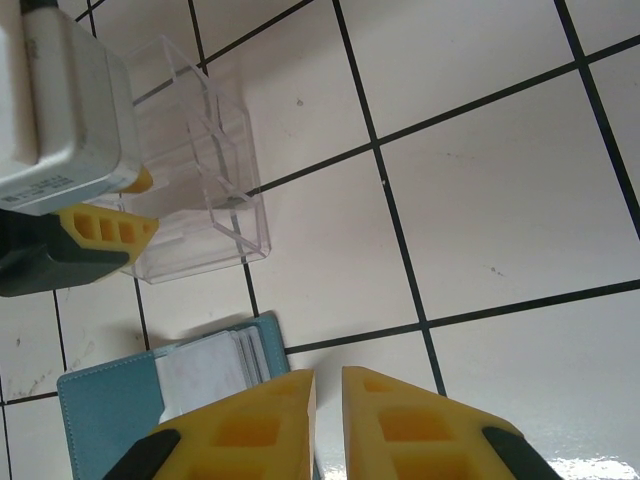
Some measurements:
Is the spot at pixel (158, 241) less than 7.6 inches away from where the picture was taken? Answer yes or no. no
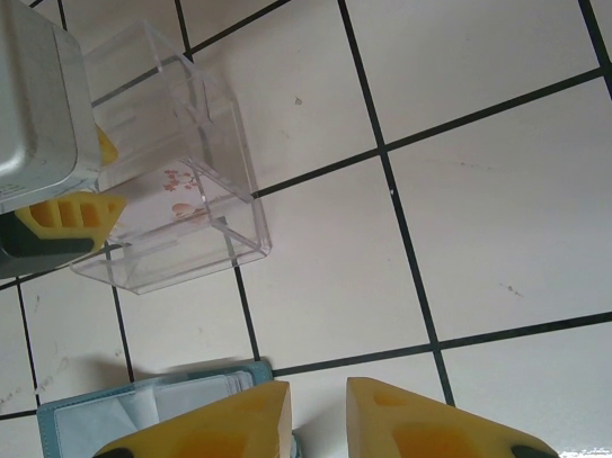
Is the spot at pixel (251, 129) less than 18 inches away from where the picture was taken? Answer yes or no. yes
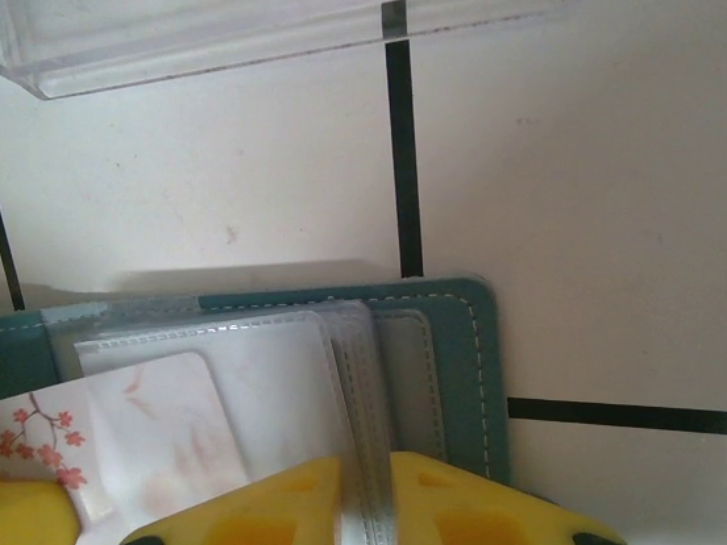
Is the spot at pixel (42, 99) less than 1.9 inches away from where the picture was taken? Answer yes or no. no
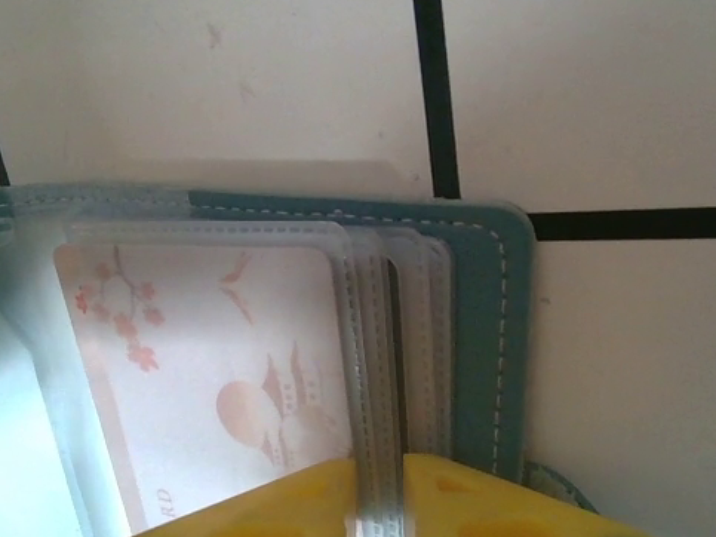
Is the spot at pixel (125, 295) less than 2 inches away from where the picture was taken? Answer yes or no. no
